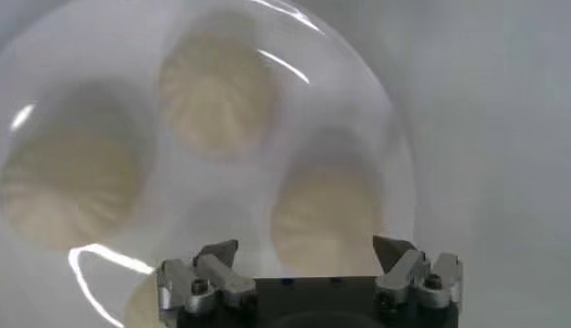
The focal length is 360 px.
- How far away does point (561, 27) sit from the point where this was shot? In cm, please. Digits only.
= 31.9
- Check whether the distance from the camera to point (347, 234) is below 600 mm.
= Yep.
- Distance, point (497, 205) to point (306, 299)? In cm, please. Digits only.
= 23.2
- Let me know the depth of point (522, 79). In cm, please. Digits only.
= 31.1
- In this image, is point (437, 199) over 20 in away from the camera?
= Nope.
